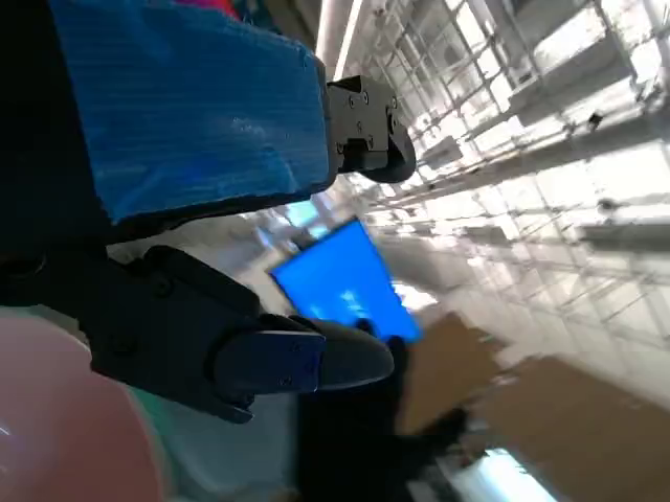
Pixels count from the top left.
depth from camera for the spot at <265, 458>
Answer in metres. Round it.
1.1 metres.

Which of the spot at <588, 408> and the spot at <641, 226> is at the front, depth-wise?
The spot at <641, 226>.

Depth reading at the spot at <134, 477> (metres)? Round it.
0.3 metres.

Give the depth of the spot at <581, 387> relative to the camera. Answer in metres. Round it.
3.5 metres.

